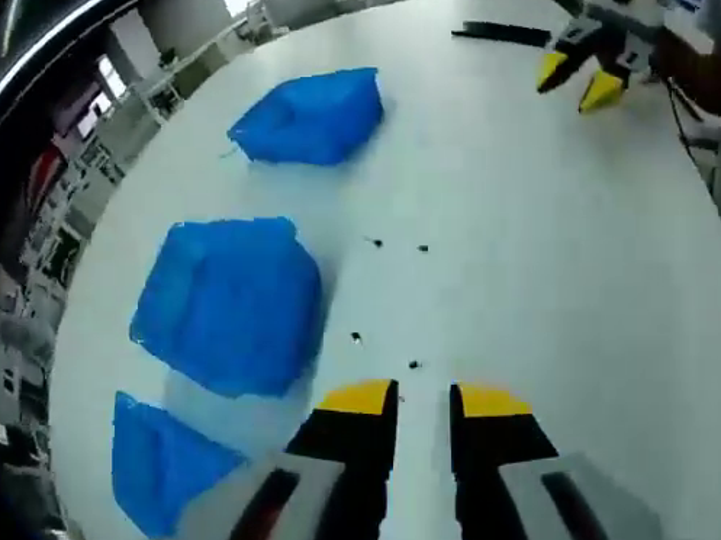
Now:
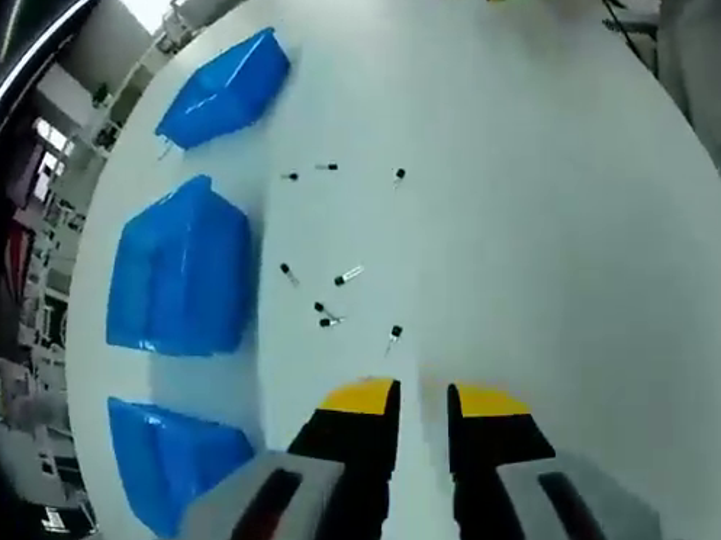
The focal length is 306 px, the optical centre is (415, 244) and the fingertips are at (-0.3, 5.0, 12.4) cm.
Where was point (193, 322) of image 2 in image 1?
[236, 359]
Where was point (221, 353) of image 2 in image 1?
[264, 396]
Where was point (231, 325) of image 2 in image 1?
[281, 378]
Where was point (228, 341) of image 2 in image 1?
[277, 390]
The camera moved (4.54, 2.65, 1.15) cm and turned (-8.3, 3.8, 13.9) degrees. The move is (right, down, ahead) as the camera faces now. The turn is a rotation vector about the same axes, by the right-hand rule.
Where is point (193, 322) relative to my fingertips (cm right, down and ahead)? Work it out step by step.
Same point in image 1: (236, 359)
Lens distortion: too large to triangulate
Depth: about 14.3 cm
Right of the camera: about -13.2 cm
Down from the camera: about 4.7 cm
From the fingertips = (right, down, depth) - fingertips = (-13.2, 4.7, 14.3) - (-0.3, 5.0, 12.4) = (-12.9, -0.3, 1.9) cm
Would closing now pinch that exact spot? no
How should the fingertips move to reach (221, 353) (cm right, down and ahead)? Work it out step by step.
Same point in image 1: (264, 396)
Lens distortion: too large to triangulate
Depth: about 18.2 cm
Right of the camera: about -14.3 cm
Down from the camera: about 8.0 cm
From the fingertips = (right, down, depth) - fingertips = (-14.3, 8.0, 18.2) - (-0.3, 5.0, 12.4) = (-14.0, 3.0, 5.8) cm
Would closing now pinch that exact spot? no
